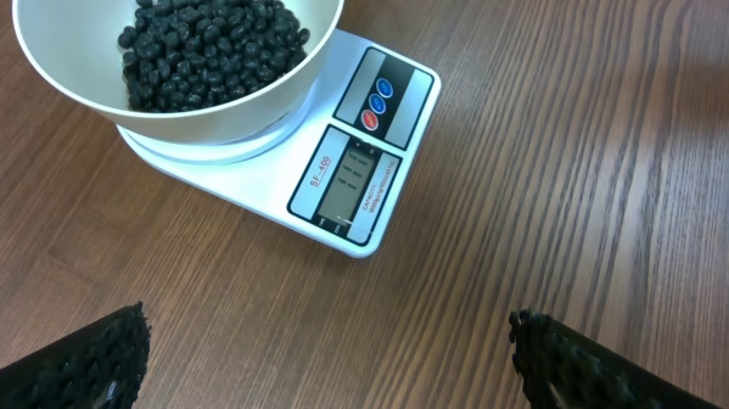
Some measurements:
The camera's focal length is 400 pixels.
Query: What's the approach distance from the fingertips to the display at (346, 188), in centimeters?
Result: That'd be 16.1 cm.
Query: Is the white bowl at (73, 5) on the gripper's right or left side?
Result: Left!
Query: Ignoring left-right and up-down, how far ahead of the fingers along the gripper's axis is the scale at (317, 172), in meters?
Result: Looks like 0.165 m.
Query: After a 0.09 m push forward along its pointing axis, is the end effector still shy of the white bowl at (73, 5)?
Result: yes
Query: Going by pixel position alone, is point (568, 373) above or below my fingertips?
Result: Point (568, 373) appears below the fingertips in the photo.
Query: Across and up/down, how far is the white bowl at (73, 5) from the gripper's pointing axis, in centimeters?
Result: Move 15.7 cm left and 6.9 cm up.
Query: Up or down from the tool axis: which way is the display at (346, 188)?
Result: Go down.
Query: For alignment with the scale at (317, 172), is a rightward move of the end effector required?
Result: no
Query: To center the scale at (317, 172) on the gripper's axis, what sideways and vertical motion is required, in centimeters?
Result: Move the gripper 1.5 cm left and 3.0 cm down.
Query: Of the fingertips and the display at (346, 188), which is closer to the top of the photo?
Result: The display at (346, 188) is closer to the top edge than the fingertips.
